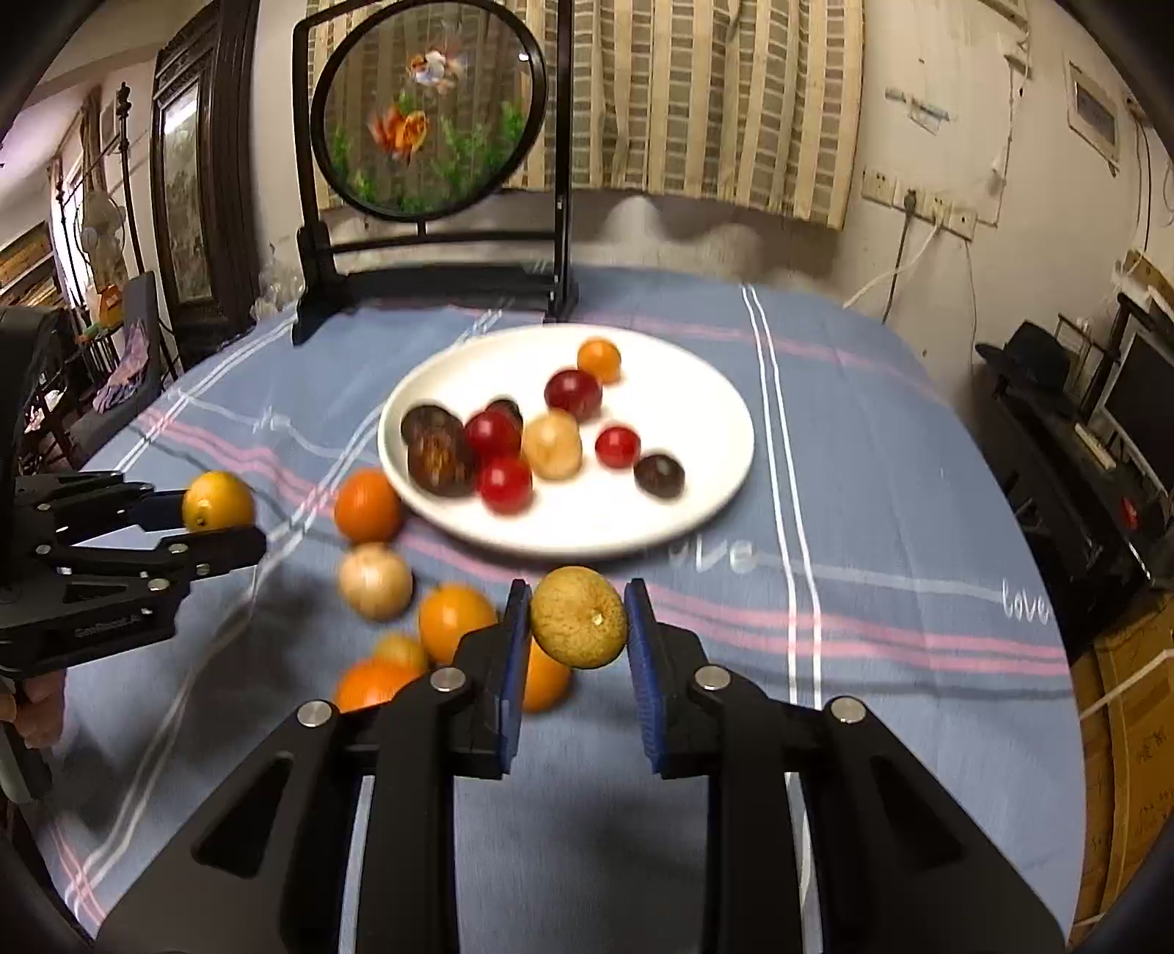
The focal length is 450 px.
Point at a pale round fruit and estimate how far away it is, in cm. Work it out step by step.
Position in the image: (577, 610)
Opposite edges: (578, 566), (578, 668)
Size in pixels = 668 − 566 = 102 px
Actual size ≈ 2.6 cm
Distance = focal length × actual size / size in pixels = 450 × 2.6 / 102 = 11.5 cm
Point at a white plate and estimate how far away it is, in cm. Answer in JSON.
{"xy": [682, 409], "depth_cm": 33.8}
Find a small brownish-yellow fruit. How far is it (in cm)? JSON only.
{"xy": [373, 577], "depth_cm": 20.3}
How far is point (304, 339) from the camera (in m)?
0.480
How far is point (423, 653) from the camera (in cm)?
18.3
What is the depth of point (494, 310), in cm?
51.8
